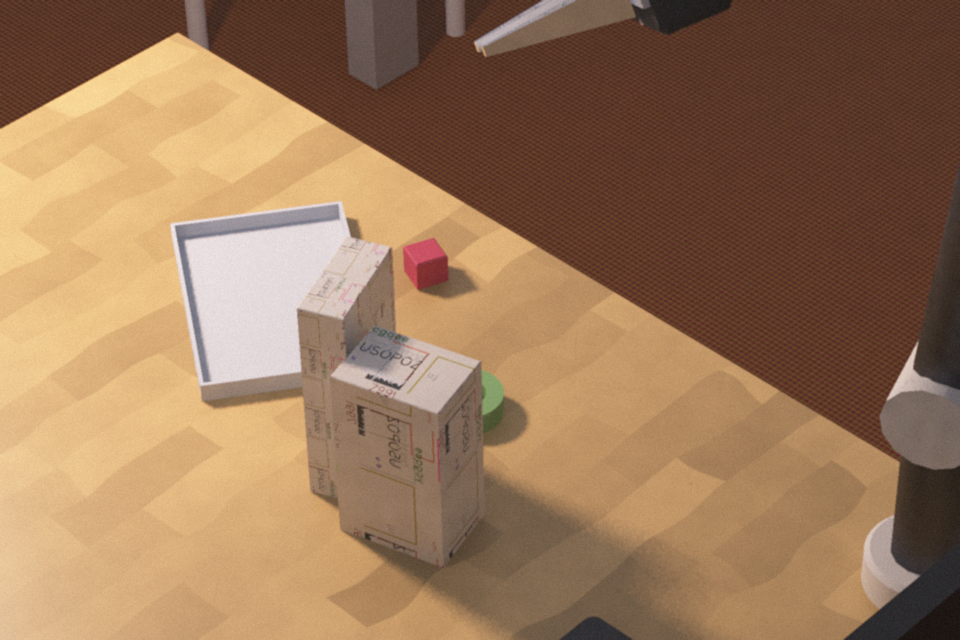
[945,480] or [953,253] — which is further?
[945,480]

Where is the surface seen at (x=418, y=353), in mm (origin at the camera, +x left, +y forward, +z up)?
(45, 2094, -24)

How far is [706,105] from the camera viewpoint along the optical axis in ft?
13.520

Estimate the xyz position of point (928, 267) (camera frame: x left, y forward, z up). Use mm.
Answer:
(-596, 3833, 70)

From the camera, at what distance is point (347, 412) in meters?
2.091

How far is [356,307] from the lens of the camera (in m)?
2.100

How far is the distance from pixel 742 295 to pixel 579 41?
0.624 metres

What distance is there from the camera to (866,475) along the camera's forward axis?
7.258 feet

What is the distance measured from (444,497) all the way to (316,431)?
0.406 feet

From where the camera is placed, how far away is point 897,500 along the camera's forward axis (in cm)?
206.2

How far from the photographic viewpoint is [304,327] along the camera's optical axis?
2.100 m

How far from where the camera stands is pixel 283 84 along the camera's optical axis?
13.706 feet

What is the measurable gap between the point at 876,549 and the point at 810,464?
138mm

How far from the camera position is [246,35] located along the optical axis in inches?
168.31

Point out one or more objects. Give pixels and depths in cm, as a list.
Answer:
- block [425, 263]: 237.6 cm
- tray [252, 292]: 238.9 cm

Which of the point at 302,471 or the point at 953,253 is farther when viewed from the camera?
the point at 302,471

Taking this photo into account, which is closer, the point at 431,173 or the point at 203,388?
the point at 203,388

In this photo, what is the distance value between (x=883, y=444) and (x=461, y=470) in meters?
1.541
